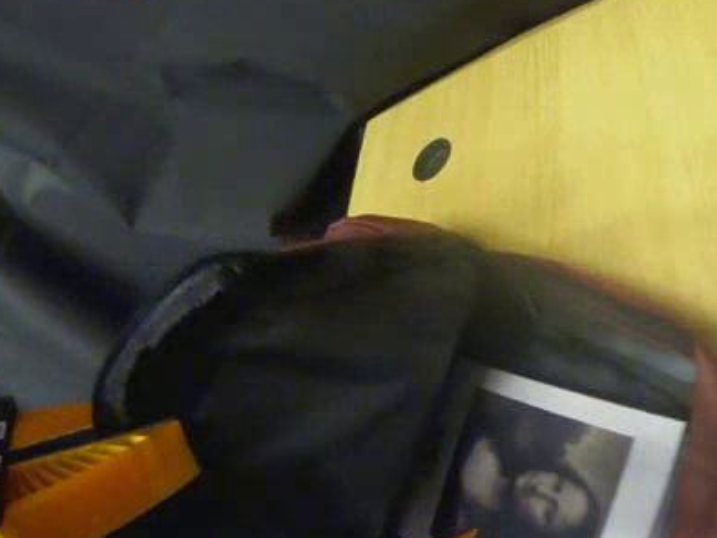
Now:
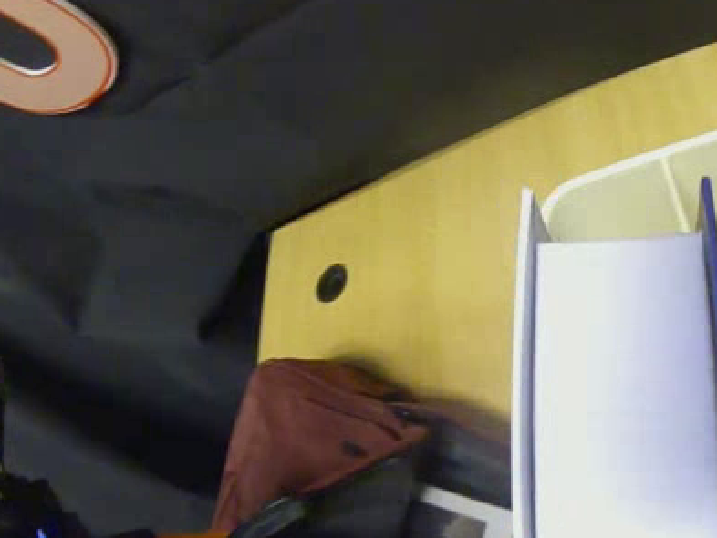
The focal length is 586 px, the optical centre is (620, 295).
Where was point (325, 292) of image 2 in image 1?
[423, 170]
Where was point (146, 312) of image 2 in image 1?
[210, 201]
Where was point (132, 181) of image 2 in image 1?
[204, 53]
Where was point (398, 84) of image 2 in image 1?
out of view
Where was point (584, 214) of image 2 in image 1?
out of view
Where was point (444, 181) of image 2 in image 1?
[571, 44]
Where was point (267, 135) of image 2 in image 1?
out of view
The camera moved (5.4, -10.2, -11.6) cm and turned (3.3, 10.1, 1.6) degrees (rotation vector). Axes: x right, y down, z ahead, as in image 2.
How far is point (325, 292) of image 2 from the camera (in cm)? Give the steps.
Match in image 1: (423, 170)
Lens distortion: too large to triangulate
Estimated depth ≈ 65.1 cm
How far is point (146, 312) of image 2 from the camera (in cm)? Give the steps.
Match in image 1: (210, 201)
Lens distortion: too large to triangulate
Estimated depth ≈ 56.3 cm
